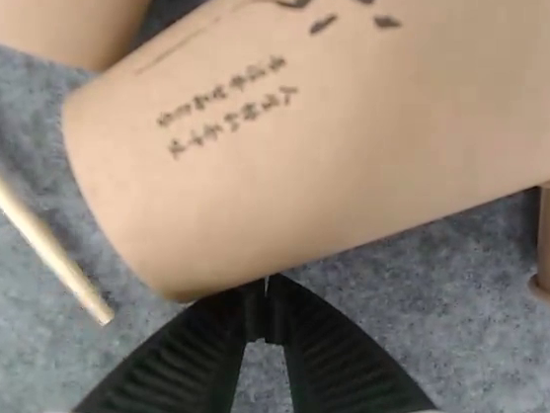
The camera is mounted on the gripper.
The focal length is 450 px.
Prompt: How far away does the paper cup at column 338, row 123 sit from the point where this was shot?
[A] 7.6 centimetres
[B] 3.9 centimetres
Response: A

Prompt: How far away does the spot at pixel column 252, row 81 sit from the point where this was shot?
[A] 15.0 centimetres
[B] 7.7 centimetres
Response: B

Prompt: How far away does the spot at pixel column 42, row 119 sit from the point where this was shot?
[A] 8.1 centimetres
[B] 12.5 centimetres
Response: B

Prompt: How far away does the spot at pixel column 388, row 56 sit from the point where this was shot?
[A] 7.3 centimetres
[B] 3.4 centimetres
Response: A

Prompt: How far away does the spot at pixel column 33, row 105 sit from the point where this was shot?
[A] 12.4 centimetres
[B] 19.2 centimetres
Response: A

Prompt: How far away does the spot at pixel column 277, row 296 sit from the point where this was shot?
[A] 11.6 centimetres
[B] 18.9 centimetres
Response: A

